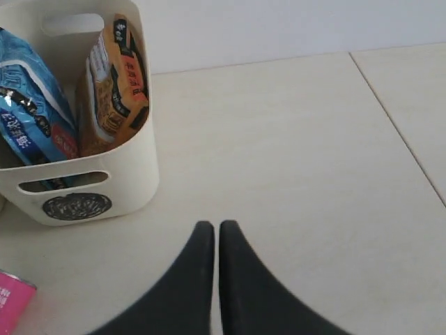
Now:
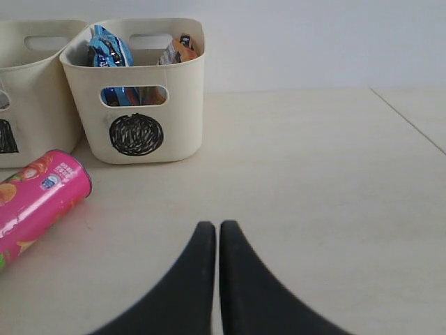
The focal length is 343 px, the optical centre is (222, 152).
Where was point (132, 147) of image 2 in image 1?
[75, 214]
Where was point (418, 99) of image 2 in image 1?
[400, 72]
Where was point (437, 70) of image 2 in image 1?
[425, 29]
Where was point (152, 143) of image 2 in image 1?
[99, 208]
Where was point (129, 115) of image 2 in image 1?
[64, 195]
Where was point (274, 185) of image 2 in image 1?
hidden
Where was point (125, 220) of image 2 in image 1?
[83, 320]
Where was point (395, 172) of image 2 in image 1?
[371, 207]
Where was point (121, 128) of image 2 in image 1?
[56, 205]
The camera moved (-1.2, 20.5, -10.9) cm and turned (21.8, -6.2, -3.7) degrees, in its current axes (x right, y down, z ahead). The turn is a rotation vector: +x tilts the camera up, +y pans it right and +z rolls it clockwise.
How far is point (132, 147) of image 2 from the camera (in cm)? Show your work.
Match in image 1: (75, 214)
Lens distortion: small
Without the rotation = (75, 214) rotated by (-21.8, 6.2, 3.7) degrees = (91, 350)
Disparity in y = 350 - 147 = 203 px
Pixels from centre = 350 - 152 = 198 px
Depth = (focal length * move down - pixels from centre * move ahead) / disparity = (343 * 20.5 - 198 * (-10.9)) / 203 = (7031.5 - (-2158.2)) / 203 = 9189.7 / 203 = 45.3 cm
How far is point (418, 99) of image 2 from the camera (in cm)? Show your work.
Match in image 1: (400, 72)
Lens distortion: small
Without the rotation = (400, 72) rotated by (-21.8, 6.2, 3.7) degrees = (449, 217)
Disparity in y = 217 - 99 = 118 px
Pixels from centre = 217 - 152 = 65 px
Depth = (focal length * move down - pixels from centre * move ahead) / disparity = (343 * 20.5 - 65 * (-10.9)) / 118 = (7031.5 - (-708.5)) / 118 = 7740 / 118 = 65.6 cm
